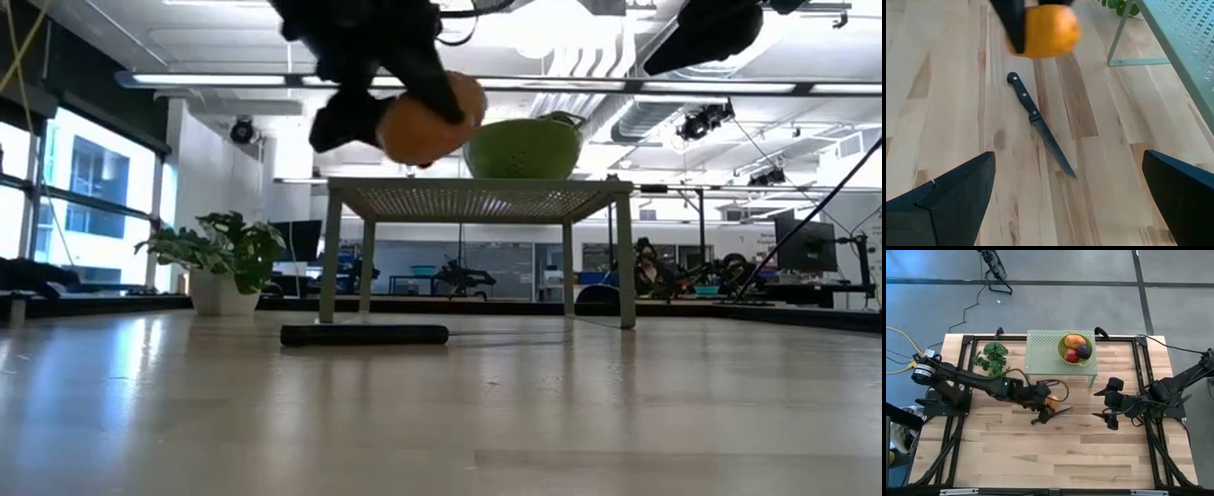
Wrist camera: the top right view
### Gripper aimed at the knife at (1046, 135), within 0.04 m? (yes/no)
no

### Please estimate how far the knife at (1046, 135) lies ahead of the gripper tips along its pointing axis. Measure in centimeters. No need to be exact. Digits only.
22

